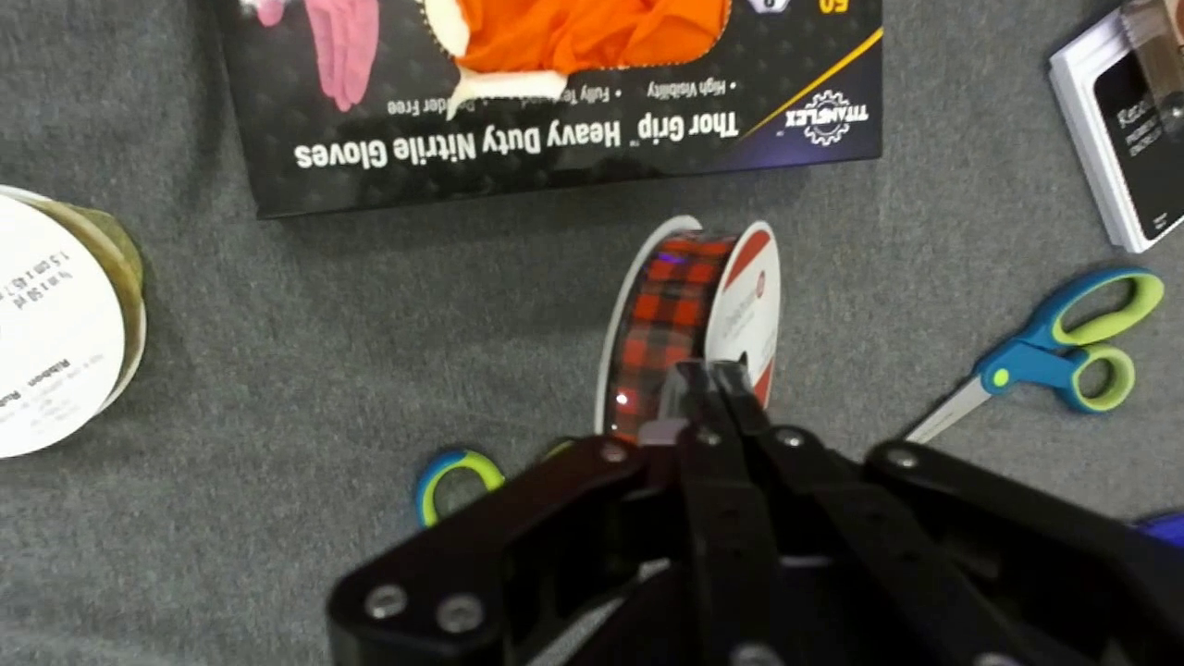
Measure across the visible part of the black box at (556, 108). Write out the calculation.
True size ≈ 23.7 cm
Opposite edges: (235, 108), (881, 108)
Apparent size = 881 - 235 = 646 px
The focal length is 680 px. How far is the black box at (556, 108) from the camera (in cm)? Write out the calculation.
Distance from the camera = focal length × true size / apparent size = 680 × 23.7 / 646 = 24.9 cm
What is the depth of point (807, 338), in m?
0.355
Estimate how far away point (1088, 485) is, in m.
0.430
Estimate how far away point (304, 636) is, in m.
0.079
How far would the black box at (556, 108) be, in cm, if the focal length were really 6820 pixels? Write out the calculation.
Distance from the camera = focal length × true size / apparent size = 6820 × 23.7 / 646 = 250.2 cm
